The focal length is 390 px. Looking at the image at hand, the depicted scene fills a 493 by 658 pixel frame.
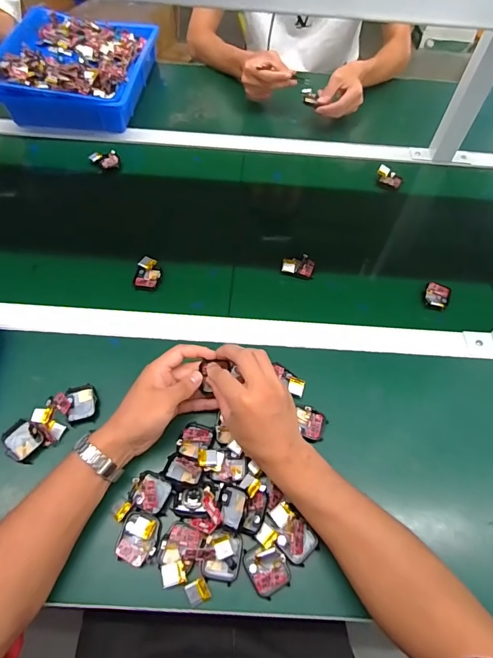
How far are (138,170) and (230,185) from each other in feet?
1.767

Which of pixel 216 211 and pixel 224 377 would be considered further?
pixel 216 211

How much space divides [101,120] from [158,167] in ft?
0.472

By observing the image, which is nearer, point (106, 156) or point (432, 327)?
point (432, 327)

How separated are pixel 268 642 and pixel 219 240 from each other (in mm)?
1052

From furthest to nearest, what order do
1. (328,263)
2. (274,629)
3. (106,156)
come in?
1. (328,263)
2. (106,156)
3. (274,629)

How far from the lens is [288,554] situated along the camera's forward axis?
397 millimetres

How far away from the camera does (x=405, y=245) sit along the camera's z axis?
0.873 m

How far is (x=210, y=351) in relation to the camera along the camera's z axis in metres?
0.452

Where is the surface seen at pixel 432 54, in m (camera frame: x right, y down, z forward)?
(1.062, -1.560, 2.171)

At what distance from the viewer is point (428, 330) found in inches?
22.36

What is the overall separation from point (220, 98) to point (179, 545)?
92.5 centimetres

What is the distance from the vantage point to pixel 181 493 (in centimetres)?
42.3

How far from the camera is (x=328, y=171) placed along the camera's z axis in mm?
742

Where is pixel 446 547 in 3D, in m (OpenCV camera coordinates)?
(0.214, 0.234, 0.415)

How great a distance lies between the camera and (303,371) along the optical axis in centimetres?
50.8

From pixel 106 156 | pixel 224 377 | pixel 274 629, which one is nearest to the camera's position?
pixel 224 377

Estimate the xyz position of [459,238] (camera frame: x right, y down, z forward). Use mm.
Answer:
(441, -188, 793)

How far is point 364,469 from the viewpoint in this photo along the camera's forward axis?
0.460 metres

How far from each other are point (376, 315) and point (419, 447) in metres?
0.206

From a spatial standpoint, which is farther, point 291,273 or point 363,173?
point 363,173

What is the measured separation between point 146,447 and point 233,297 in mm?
248

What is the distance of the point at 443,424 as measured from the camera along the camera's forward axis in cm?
47.2
